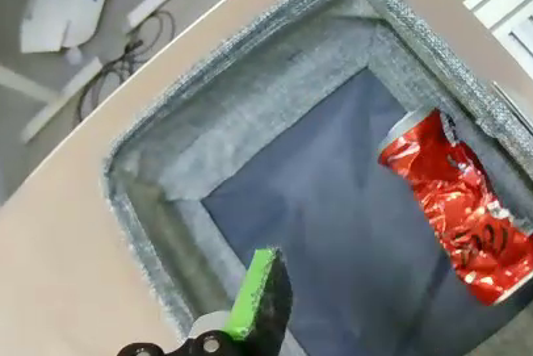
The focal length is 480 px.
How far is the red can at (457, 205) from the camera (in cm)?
28.7
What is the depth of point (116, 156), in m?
0.294
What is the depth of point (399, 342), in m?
0.294
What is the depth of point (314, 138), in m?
0.343
